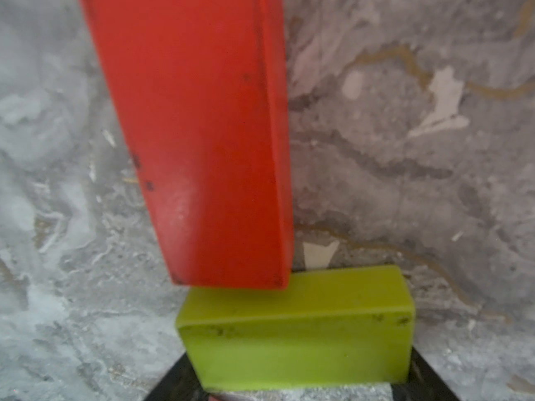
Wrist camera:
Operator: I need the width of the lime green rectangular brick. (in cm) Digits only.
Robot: 3.2
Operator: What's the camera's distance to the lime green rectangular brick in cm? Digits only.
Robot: 7.0
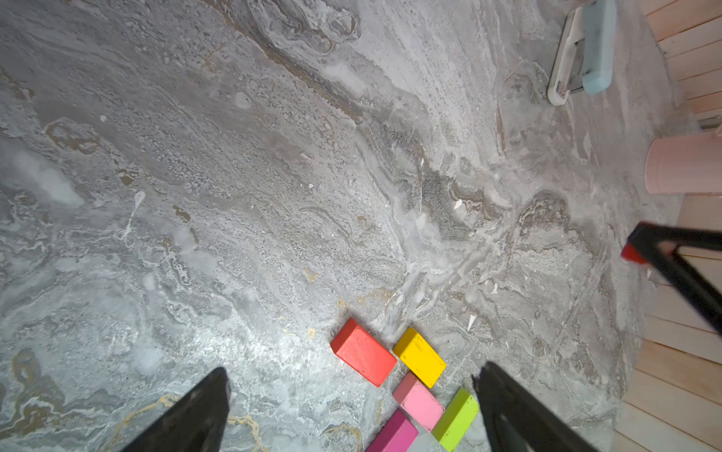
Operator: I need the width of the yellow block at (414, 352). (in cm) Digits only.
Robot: 2.9
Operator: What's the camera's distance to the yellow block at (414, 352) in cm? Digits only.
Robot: 24.4
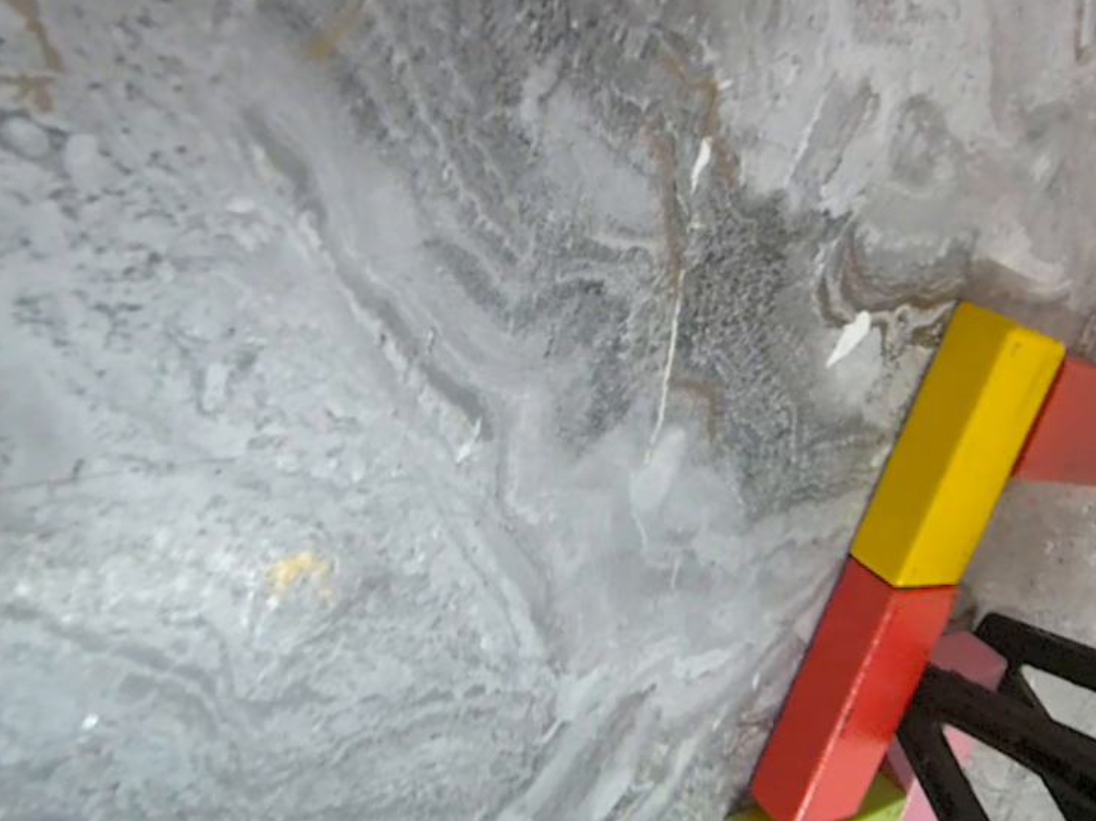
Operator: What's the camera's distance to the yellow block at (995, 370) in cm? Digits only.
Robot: 21.3
